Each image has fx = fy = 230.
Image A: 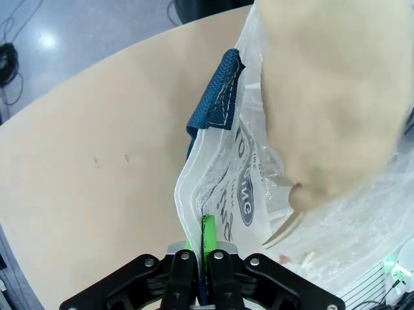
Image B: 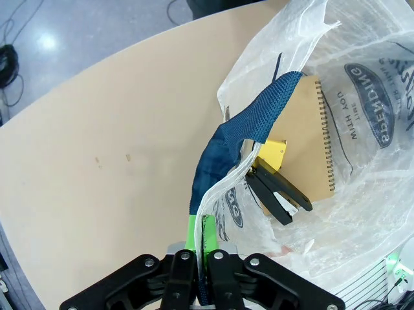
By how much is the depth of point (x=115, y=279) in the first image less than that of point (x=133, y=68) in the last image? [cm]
29.6 cm
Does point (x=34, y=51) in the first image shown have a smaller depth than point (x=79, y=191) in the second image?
no
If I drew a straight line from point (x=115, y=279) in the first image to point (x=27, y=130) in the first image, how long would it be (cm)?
roughly 46.5 cm
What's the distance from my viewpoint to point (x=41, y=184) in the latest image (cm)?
roughly 38.1 cm
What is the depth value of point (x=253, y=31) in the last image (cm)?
roughly 37.9 cm
